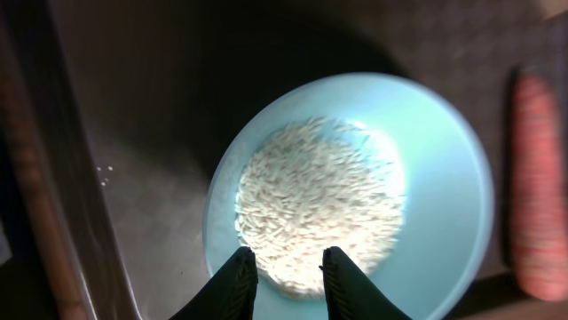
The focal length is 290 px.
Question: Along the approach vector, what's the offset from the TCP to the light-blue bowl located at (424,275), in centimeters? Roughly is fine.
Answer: Still 4 centimeters.

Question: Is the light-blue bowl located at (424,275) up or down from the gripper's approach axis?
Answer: The gripper should go down.

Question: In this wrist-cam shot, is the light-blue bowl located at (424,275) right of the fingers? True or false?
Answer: true

